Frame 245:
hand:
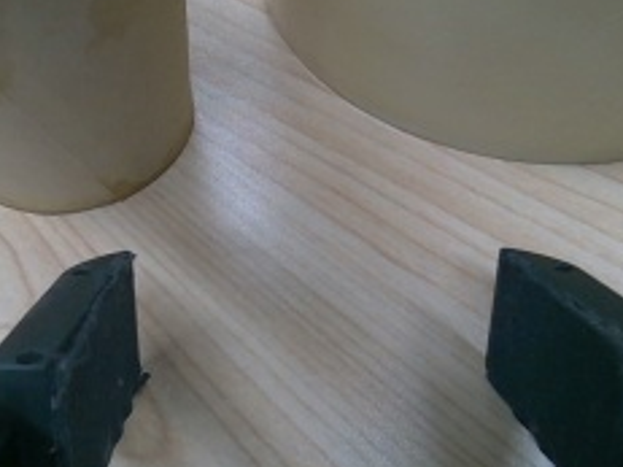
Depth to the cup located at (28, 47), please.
I'd say 8.0 centimeters.
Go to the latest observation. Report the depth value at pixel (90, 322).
Looks like 6.7 centimeters.
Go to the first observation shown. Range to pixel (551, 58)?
Approximately 11.2 centimeters.
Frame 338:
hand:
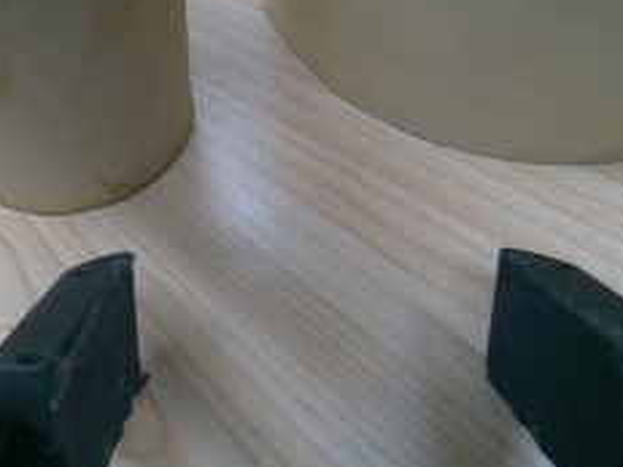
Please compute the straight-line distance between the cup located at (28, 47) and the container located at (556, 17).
Roughly 8.6 centimeters in a straight line.
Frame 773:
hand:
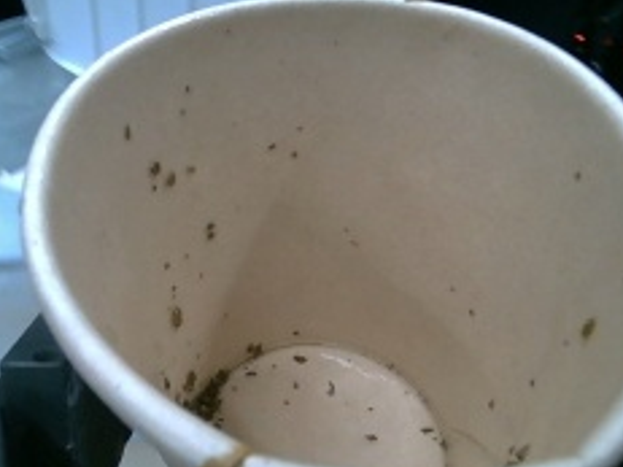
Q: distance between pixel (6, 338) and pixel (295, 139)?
Roughly 15.1 centimeters.
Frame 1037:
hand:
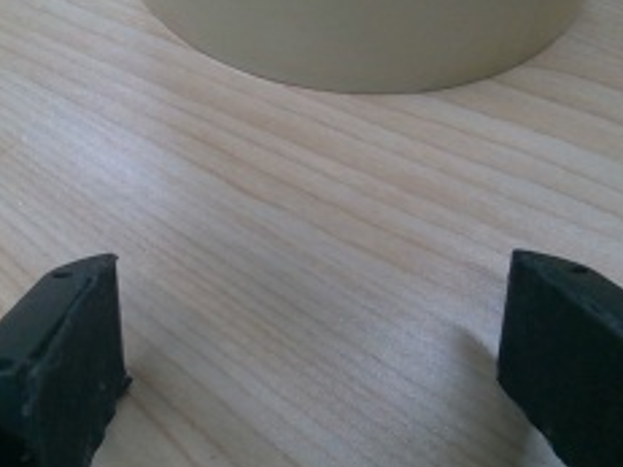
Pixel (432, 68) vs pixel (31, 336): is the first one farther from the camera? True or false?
true
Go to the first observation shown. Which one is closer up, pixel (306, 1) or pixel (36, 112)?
Pixel (36, 112), I think.
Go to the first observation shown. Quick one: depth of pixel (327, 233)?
12.2 centimeters, roughly.
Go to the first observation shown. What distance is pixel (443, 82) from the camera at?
That's 12.3 centimeters.
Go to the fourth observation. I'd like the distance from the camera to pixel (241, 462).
The depth is 9.6 centimeters.
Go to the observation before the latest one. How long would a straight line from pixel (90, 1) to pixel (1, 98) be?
Around 7.9 centimeters.
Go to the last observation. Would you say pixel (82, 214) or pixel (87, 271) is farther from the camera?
That's pixel (82, 214).
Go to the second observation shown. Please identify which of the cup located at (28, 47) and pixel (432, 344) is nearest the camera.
The cup located at (28, 47) is closest.
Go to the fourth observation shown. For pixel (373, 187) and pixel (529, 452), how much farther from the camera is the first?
Estimated 2.7 centimeters.
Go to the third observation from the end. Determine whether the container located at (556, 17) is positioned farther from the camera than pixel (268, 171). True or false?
false
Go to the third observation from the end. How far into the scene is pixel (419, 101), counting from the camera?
Somewhere near 12.9 centimeters.
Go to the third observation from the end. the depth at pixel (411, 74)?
Somewhere near 12.5 centimeters.
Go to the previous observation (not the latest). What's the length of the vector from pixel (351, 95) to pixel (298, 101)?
Estimated: 1.0 centimeters.
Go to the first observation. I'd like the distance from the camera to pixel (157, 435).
Depth: 9.8 centimeters.
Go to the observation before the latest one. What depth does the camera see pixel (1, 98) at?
It's roughly 32.8 centimeters from the lens.
